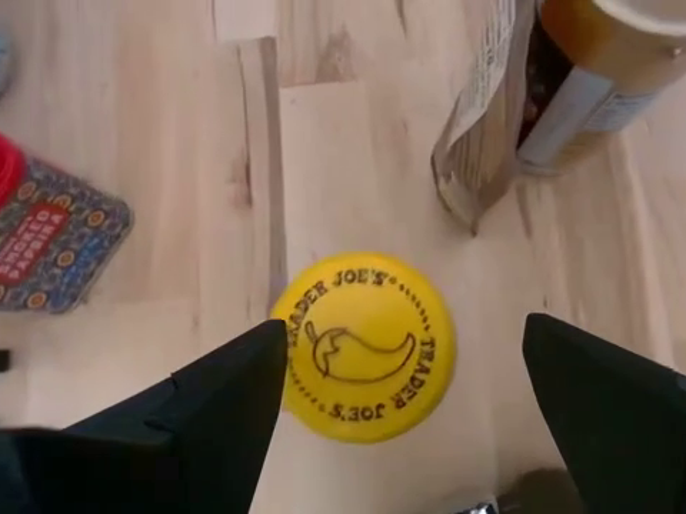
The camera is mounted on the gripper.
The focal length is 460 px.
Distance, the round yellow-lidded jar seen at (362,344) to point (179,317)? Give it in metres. 0.144 m
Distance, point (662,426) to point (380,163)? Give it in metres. 0.189 m
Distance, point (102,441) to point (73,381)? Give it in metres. 0.213 m
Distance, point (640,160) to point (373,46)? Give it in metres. 0.149 m
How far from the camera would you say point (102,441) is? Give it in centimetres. 4.7 cm
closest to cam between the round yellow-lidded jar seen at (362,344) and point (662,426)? Point (662,426)
